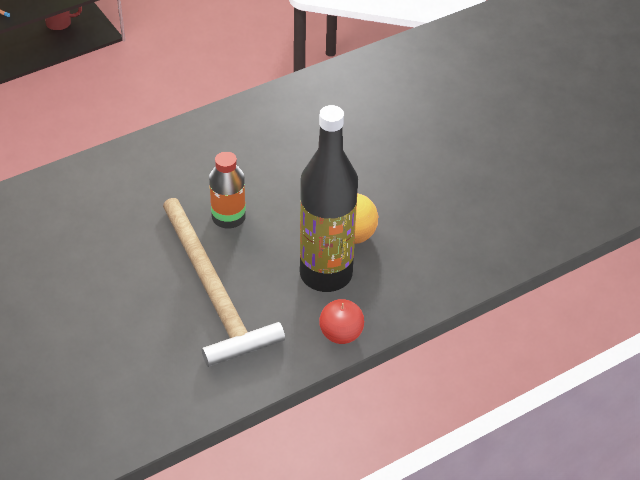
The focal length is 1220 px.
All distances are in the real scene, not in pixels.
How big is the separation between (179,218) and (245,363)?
0.869 ft

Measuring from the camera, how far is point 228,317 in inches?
64.88

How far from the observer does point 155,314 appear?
168.1 centimetres

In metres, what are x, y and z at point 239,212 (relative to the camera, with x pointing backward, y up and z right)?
(-1.778, 0.040, -0.118)

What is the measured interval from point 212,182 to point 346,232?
22.7 centimetres

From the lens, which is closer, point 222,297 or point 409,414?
point 222,297

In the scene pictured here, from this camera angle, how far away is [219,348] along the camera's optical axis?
63.38 inches

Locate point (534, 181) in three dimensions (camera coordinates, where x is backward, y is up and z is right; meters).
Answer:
(-1.873, 0.090, 0.331)

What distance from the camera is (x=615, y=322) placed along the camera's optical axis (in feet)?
8.89

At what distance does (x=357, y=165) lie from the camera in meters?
1.89

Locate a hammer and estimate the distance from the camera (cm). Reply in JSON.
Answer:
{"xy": [219, 297], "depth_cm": 167.1}

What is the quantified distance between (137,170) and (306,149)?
10.44 inches

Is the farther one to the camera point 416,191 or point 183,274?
point 416,191

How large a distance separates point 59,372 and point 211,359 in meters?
0.20

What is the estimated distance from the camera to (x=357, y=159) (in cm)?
189.8

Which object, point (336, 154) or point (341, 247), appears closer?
point (336, 154)

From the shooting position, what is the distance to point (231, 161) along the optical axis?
172.1 cm

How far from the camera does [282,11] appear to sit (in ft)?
11.33
